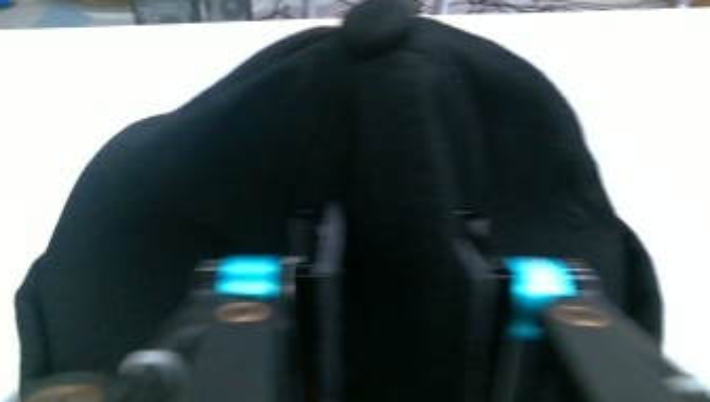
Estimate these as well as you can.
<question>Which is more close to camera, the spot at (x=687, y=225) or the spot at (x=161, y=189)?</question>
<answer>spot at (x=161, y=189)</answer>
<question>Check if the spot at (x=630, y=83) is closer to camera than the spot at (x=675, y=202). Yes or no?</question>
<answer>No</answer>
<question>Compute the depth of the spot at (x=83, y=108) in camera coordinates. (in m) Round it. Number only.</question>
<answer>0.28</answer>
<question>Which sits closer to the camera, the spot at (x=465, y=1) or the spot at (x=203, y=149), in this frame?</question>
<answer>spot at (x=203, y=149)</answer>
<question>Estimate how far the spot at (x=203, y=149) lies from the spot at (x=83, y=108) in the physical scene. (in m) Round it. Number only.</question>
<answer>0.23</answer>
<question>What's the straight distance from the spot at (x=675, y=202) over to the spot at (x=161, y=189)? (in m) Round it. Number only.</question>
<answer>0.25</answer>
